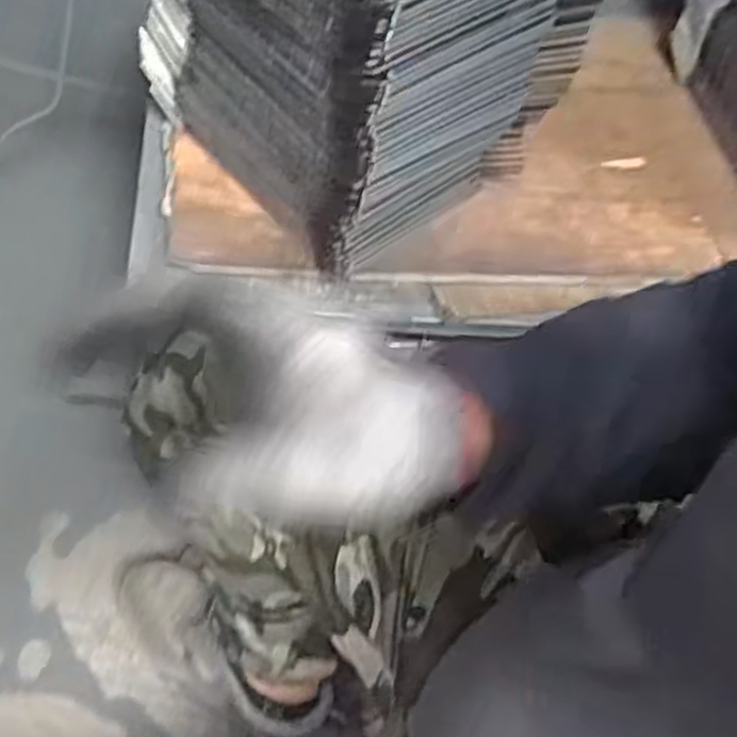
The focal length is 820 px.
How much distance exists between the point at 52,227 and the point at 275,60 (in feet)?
2.628

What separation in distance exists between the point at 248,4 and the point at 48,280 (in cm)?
80.9

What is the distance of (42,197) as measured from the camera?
1267mm

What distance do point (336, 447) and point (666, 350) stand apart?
20.1 cm

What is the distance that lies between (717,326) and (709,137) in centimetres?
52.5

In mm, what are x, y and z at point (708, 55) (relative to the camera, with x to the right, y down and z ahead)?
(335, -324, 913)

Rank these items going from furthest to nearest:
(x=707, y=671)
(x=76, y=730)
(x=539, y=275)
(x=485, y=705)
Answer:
(x=76, y=730) > (x=539, y=275) > (x=485, y=705) > (x=707, y=671)

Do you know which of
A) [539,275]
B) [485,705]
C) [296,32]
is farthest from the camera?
[539,275]

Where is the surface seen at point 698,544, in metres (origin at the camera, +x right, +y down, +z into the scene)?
(0.115, 0.063, 0.338)

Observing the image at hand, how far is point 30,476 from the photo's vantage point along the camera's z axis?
1.150 meters

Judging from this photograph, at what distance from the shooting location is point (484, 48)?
24.15 inches

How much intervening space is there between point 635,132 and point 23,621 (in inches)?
36.58

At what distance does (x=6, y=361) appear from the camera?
1.185 m

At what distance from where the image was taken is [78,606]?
38.98 inches

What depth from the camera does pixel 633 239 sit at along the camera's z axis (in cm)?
81.8

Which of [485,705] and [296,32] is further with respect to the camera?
[296,32]

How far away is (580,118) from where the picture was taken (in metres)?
0.902

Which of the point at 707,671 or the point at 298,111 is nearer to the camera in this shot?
the point at 707,671

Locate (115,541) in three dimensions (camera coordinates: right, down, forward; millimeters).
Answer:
(-338, 228, 1059)

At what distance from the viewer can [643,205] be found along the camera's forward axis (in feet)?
2.780

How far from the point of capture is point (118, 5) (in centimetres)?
153.1

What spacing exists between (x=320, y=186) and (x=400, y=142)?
77 millimetres

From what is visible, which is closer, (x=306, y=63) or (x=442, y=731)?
(x=442, y=731)
